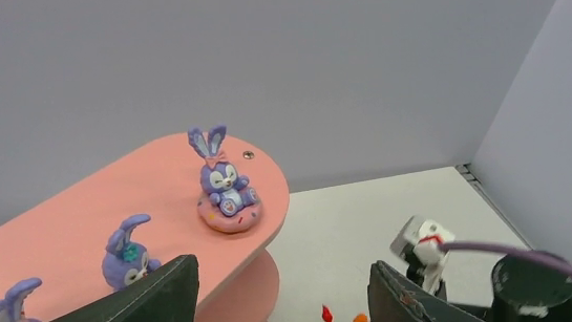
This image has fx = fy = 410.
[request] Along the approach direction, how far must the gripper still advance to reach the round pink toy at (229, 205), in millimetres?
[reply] 165 mm
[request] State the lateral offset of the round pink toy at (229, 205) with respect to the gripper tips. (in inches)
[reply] 2.3 in to the left
